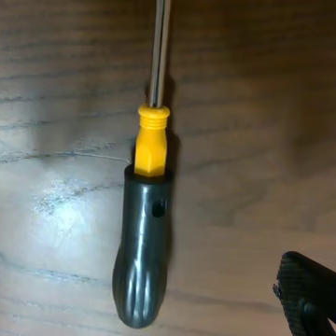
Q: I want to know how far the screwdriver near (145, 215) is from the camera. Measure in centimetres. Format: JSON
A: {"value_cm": 10.9}
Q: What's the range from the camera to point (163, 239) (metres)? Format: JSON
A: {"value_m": 0.117}
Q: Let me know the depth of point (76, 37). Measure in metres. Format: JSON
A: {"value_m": 0.096}
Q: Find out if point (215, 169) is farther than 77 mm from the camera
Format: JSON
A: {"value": true}
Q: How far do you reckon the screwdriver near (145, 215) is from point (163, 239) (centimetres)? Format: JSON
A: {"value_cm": 1.5}
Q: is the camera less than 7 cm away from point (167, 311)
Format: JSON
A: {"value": false}
